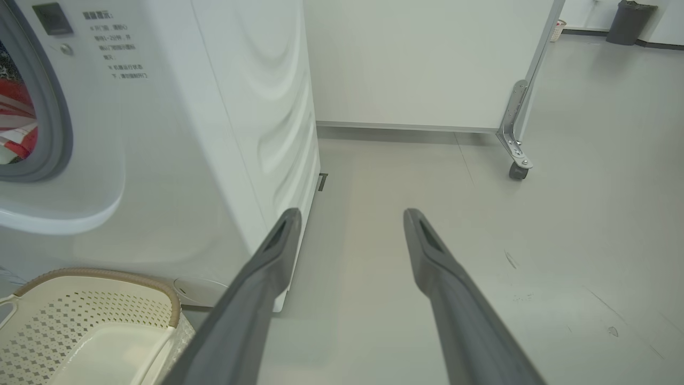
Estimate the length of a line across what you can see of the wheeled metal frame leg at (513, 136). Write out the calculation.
True span ≈ 24.7 cm
Edge pixels: (511, 93), (515, 178)
Apparent span = √((515 - 511)² + (178 - 93)²) = 85 px
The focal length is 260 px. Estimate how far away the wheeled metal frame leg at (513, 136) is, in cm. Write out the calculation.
Depth = focal length · true span / apparent span = 260 · 24.7 / 85 = 75.6 cm
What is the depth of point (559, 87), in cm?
124.2
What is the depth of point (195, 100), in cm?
20.9
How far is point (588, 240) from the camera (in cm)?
56.7
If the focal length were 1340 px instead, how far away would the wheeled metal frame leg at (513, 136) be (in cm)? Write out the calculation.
Depth = focal length · true span / apparent span = 1340 · 24.7 / 85 = 389.4 cm
